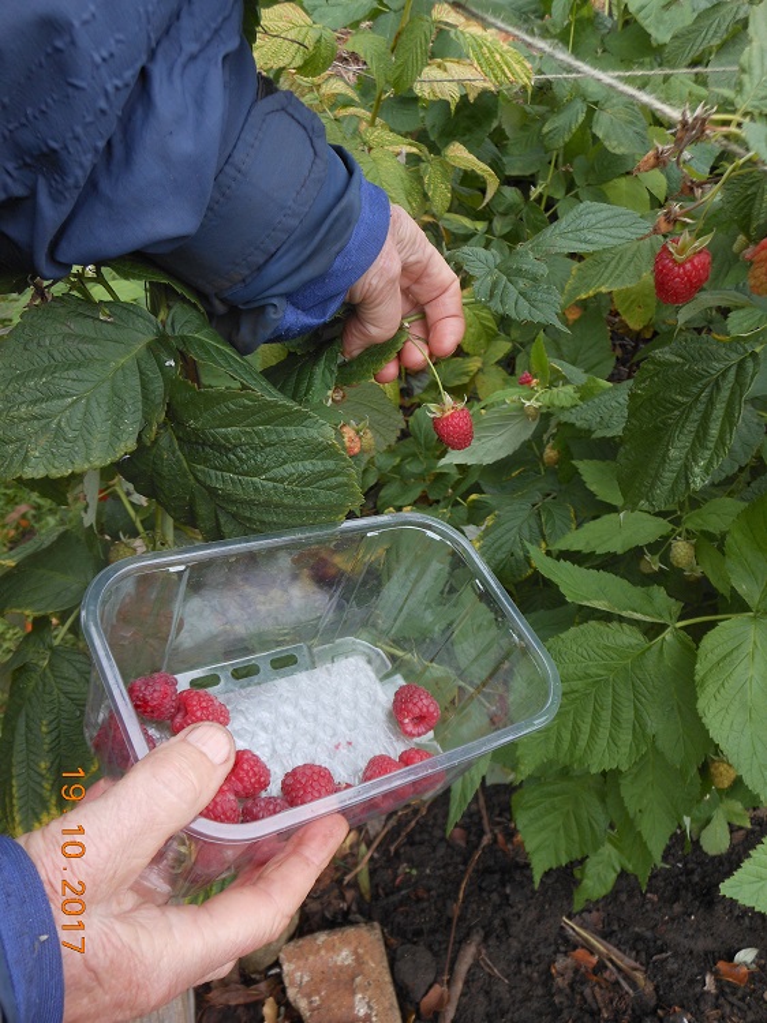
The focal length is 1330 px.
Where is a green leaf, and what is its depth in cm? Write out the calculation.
Location: (243, 464)
Edge pixels: (123, 461), (355, 480)
Apparent size = sqrt((355 - 123)**2 + (480 - 461)**2) = 233 px
Real size ~ 9.7 cm
Distance from the camera = focal length * real size / apparent size = 1330 * 9.7 / 233 = 55.4 cm
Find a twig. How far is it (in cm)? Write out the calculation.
Location: (466, 880)
Edge pixels: (442, 984), (481, 789)
Apparent size = sqrt((481 - 442)**2 + (984 - 789)**2) = 199 px
Real size ~ 13.3 cm
Distance from the camera = focal length * real size / apparent size = 1330 * 13.3 / 199 = 88.9 cm
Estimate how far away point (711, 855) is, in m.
0.889
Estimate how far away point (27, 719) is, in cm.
63.4
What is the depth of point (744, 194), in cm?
57.6
